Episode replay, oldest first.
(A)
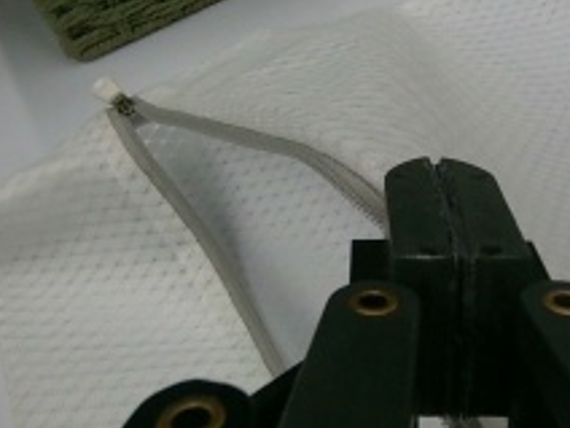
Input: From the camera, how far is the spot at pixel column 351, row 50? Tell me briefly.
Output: 276 mm from the camera.
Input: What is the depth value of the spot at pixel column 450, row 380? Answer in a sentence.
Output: I'd say 82 mm.
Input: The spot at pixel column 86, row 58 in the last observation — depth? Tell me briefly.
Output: Estimated at 320 mm.
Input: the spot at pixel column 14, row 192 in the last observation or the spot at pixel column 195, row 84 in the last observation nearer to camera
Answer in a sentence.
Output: That's the spot at pixel column 14, row 192 in the last observation.
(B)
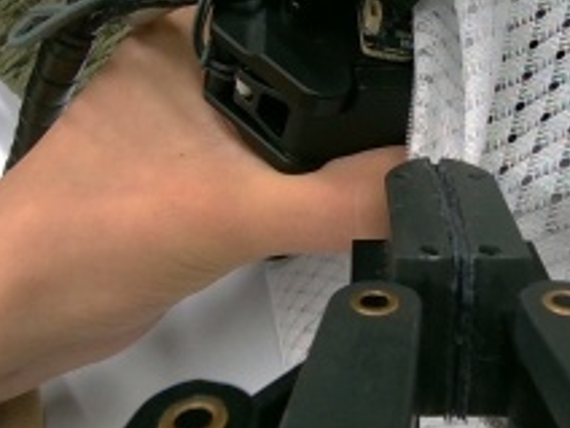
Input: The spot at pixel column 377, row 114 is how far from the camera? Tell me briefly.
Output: 125 mm or so.
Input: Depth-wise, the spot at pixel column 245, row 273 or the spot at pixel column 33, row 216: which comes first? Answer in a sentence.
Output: The spot at pixel column 33, row 216 sits closer.
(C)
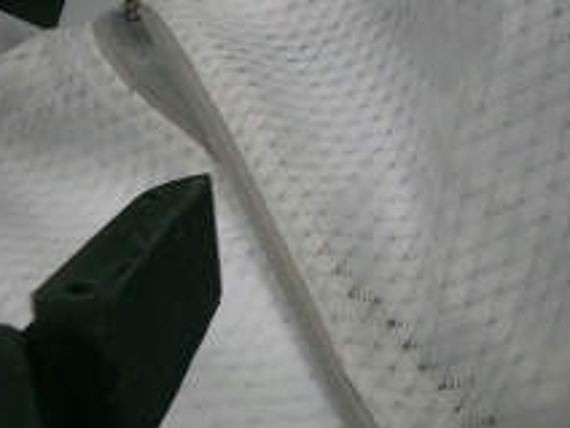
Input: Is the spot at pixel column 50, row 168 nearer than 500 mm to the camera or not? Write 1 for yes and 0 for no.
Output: 1
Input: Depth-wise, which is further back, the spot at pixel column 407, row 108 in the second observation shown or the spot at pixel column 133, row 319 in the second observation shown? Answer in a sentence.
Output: The spot at pixel column 133, row 319 in the second observation shown is further.
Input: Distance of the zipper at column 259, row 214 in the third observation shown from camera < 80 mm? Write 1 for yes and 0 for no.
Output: 0
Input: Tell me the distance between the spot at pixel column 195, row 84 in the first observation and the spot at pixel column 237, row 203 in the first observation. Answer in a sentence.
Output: I'd say 73 mm.
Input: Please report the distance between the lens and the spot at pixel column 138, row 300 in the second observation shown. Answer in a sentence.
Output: The camera is 153 mm from the spot at pixel column 138, row 300 in the second observation shown.
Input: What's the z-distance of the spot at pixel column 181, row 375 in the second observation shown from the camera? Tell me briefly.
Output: Maybe 225 mm.
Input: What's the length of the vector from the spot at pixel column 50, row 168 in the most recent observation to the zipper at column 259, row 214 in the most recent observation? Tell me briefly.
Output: About 78 mm.
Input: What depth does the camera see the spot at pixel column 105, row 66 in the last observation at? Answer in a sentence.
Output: It's roughly 232 mm from the lens.
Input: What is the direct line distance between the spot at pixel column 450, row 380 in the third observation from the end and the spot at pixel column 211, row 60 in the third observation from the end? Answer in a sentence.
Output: It comes to 249 mm.
